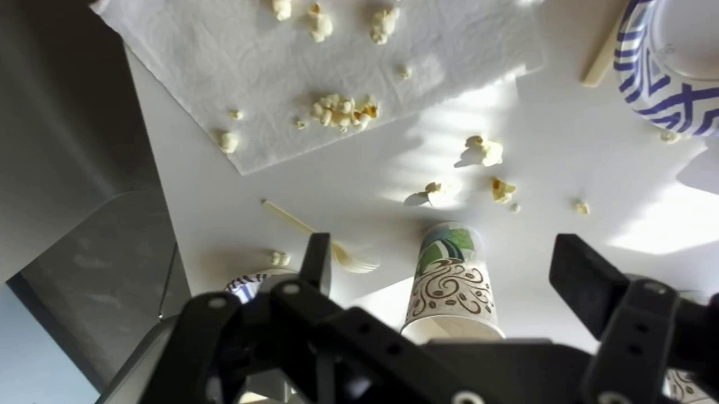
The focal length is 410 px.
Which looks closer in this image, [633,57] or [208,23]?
[633,57]

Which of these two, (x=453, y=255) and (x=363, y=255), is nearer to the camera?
(x=453, y=255)

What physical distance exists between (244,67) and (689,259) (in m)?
0.45

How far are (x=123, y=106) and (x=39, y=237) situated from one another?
0.953 ft

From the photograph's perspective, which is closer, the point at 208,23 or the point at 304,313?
the point at 304,313

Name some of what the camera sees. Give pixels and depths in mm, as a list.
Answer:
- cup [452,289]: 345 mm

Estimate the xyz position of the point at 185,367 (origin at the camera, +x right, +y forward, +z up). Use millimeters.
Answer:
(-37, 85, -34)

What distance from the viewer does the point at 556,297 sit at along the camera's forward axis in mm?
474

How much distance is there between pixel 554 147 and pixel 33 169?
2.868ft

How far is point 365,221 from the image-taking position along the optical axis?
17.20 inches

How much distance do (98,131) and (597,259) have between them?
0.93 metres

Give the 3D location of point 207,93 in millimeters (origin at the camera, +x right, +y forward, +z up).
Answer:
(-133, 352, 94)

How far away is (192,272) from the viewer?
579 mm

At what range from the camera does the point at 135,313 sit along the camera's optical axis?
2.65 m

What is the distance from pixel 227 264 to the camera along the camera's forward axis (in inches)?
21.56

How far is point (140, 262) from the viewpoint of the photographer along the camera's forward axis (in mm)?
2203

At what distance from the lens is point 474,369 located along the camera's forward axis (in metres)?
0.09

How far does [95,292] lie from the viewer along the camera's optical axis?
2.52 m
